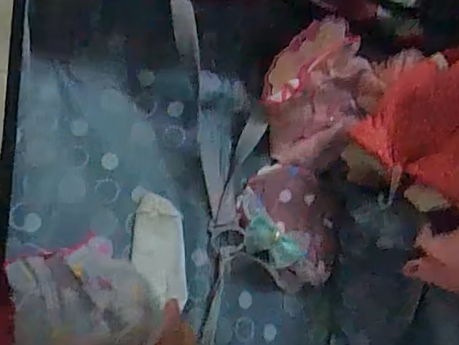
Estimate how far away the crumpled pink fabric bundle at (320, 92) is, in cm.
54.0
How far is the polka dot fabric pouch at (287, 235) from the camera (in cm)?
53.6
